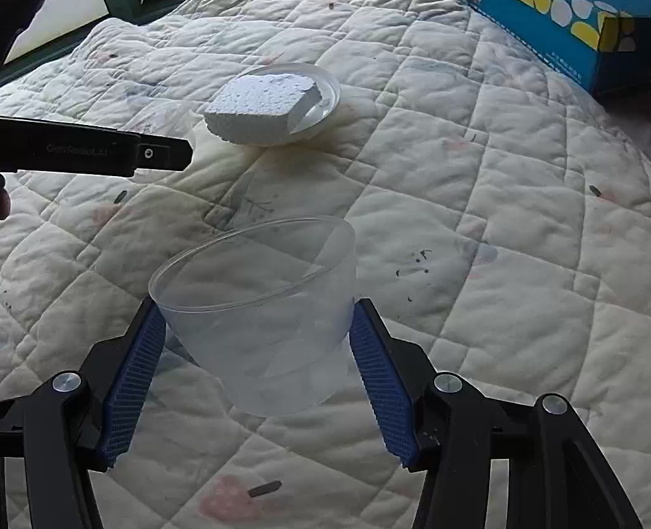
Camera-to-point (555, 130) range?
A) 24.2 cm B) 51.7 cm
A) 24.2 cm
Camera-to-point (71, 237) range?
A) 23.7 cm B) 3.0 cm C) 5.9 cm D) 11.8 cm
A) 23.7 cm
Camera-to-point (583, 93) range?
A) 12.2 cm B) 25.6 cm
B) 25.6 cm
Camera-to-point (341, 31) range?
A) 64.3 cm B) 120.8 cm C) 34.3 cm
C) 34.3 cm
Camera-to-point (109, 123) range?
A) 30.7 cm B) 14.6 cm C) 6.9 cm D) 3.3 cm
A) 30.7 cm
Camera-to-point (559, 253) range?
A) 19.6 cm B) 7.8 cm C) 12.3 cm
A) 19.6 cm
